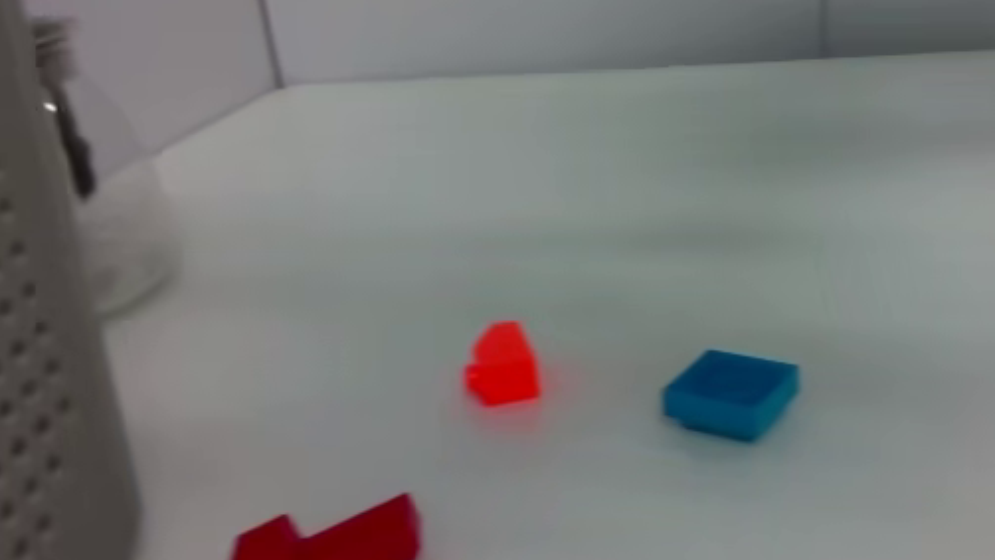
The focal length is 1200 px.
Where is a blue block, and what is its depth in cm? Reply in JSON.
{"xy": [728, 396], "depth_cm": 35.8}
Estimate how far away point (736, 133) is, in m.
0.653
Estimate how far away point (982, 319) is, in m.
0.415
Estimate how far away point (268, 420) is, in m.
0.408
